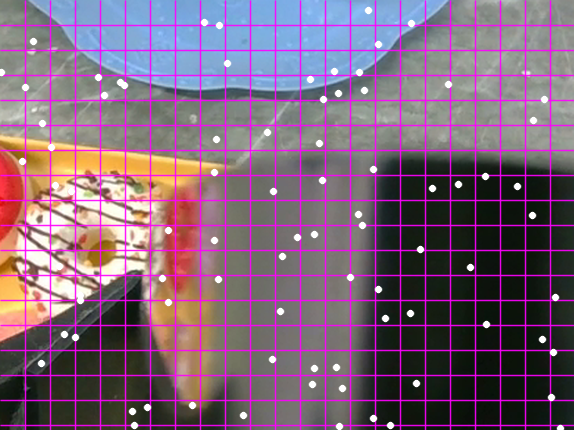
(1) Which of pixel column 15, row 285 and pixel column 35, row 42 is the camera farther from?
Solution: Probably pixel column 35, row 42.
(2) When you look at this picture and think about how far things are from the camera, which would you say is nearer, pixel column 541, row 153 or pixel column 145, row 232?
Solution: Pixel column 145, row 232 is the nearer one.
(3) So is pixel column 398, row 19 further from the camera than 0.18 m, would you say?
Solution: yes
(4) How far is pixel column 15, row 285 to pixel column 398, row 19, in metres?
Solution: About 0.237 m.
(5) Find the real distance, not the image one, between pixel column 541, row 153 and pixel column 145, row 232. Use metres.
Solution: roughly 0.214 m
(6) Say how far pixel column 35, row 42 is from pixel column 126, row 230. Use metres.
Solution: Somewhere around 0.136 m.
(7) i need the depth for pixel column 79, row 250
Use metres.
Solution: 0.249 m.
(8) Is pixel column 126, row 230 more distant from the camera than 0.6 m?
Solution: no
